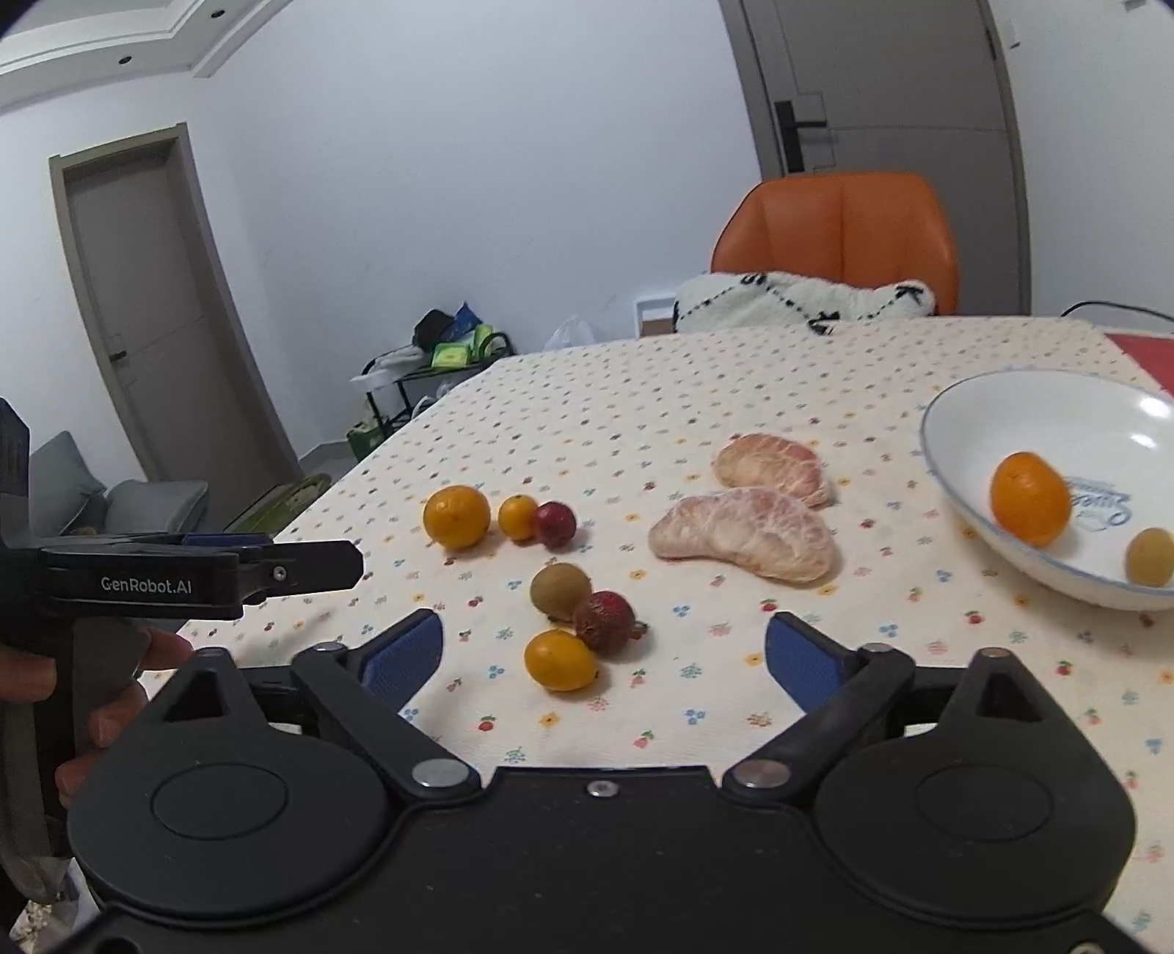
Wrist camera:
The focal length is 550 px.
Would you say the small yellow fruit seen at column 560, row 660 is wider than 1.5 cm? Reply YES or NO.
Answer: YES.
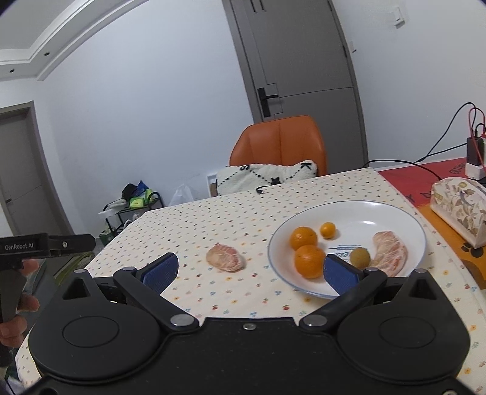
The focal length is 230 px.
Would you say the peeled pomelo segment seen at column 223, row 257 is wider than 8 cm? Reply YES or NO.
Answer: NO.
